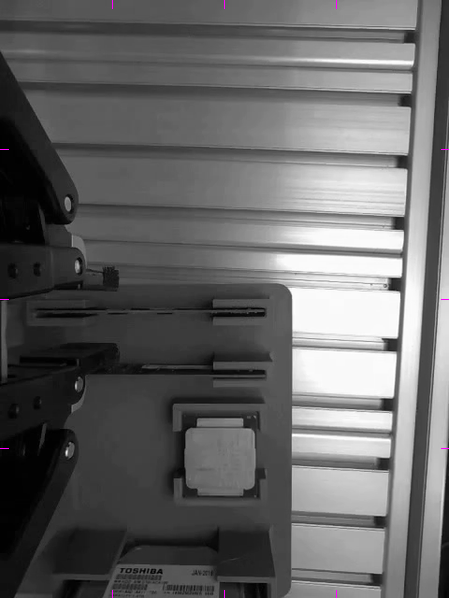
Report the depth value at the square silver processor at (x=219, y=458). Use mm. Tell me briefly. Around 224 mm.
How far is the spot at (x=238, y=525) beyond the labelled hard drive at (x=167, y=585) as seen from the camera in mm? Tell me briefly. Looks like 37 mm.
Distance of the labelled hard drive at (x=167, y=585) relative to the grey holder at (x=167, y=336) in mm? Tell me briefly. That's roughly 139 mm.
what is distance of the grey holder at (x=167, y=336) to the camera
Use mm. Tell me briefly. The camera is 234 mm from the grey holder at (x=167, y=336).
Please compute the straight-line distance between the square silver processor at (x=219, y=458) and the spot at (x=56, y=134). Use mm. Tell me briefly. About 233 mm, straight-line.
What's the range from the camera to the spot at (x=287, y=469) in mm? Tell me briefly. Approximately 238 mm.
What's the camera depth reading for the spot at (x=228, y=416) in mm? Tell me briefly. It's roughly 226 mm from the lens.
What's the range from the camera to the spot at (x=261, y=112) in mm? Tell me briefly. I'd say 239 mm.
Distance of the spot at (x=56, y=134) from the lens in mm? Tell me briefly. Roughly 241 mm.
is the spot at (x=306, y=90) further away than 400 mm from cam no
